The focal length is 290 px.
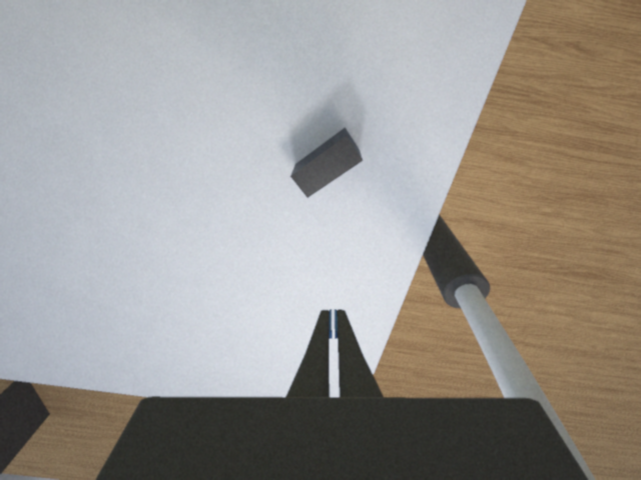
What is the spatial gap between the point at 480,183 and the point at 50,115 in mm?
1482

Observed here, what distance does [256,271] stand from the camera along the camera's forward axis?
58.5 cm

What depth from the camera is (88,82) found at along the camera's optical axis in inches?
16.46

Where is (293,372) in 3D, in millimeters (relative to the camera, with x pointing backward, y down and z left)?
(-753, 349, 70)

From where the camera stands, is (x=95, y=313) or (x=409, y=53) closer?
(x=409, y=53)

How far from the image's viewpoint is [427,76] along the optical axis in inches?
15.64

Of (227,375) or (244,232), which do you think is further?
(227,375)

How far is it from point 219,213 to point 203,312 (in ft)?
0.868

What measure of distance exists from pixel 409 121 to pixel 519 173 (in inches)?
46.91

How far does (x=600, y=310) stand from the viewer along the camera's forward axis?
1718 millimetres

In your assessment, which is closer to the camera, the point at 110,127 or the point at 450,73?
the point at 450,73

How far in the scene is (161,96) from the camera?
0.424 m

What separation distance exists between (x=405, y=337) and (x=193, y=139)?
1.831 metres

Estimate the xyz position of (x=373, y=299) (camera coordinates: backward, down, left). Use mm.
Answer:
(-611, 127, -112)

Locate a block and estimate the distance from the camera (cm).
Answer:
(327, 163), 40.1 cm

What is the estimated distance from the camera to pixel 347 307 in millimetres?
626

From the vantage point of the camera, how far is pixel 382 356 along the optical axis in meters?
2.015

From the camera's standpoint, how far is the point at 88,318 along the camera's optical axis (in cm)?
67.8
